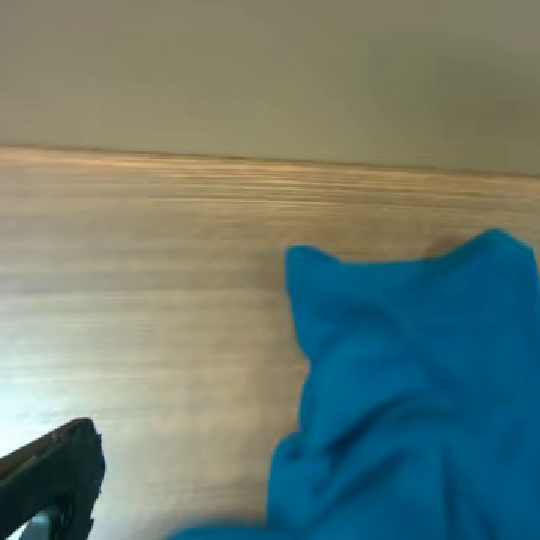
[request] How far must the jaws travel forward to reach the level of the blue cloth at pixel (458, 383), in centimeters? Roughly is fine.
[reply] 16
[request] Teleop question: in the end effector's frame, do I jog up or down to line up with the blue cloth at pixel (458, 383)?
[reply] down
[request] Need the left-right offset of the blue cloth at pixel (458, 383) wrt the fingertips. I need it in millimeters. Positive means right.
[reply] +72
